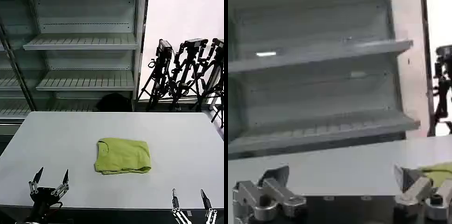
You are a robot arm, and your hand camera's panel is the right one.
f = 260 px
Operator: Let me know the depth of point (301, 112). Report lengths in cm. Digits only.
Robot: 151.7
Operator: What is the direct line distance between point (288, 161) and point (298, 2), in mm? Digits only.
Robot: 1038
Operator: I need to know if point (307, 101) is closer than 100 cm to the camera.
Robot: No
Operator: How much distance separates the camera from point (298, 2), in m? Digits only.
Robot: 1.405
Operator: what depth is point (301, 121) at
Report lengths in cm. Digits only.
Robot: 146.3
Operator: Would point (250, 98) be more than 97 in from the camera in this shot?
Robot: No
